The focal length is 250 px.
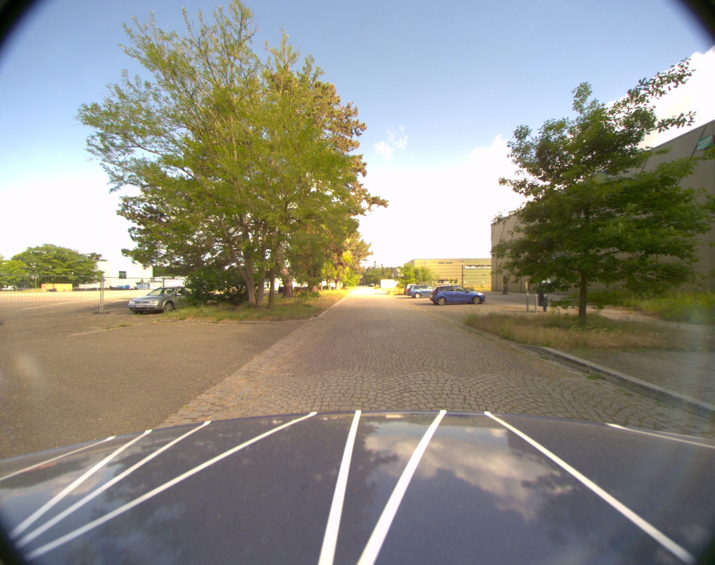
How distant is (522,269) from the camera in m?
7.85

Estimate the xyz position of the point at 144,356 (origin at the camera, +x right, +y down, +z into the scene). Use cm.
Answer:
(-505, 168, 590)

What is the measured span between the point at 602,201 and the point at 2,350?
1555cm

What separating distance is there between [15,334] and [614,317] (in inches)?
927

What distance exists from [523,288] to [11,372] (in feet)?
120

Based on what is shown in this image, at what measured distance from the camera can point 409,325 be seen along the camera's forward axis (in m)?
9.92

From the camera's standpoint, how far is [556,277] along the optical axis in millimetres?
8317

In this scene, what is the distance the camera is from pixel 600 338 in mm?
6309

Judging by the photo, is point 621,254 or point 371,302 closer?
point 621,254

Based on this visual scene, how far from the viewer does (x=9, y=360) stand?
18.6ft

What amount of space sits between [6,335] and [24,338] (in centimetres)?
137

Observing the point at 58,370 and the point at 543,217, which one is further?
the point at 543,217

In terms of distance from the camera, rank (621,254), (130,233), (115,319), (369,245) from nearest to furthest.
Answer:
(621,254) → (115,319) → (130,233) → (369,245)

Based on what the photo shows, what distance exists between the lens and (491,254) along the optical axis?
827 centimetres

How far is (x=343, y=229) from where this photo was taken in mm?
11174

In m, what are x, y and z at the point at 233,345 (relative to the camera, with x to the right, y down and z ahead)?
(-3.52, 1.70, 7.08)

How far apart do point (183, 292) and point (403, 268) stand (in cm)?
3090

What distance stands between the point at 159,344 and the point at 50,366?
2094 mm

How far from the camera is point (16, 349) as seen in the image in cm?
684

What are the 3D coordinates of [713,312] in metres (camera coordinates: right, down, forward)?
(12.07, 0.94, 8.54)

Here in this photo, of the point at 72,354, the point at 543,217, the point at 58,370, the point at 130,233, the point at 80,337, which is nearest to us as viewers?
the point at 58,370

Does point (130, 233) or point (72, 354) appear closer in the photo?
point (72, 354)

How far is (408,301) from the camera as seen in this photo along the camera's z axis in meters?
24.4
